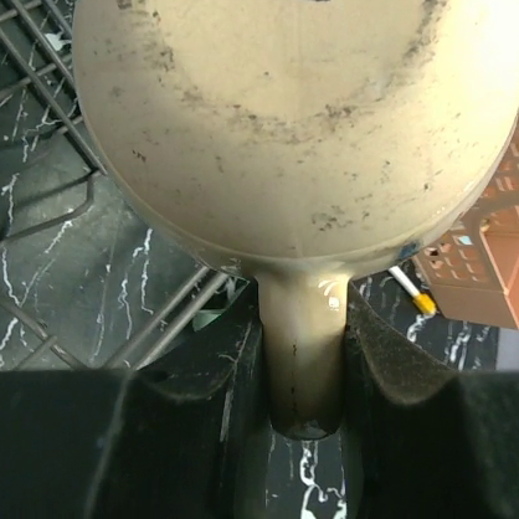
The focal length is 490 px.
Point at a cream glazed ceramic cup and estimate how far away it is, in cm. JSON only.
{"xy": [296, 85], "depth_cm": 8.7}
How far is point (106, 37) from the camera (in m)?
0.091
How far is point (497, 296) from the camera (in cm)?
49.5
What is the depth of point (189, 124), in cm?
8.8
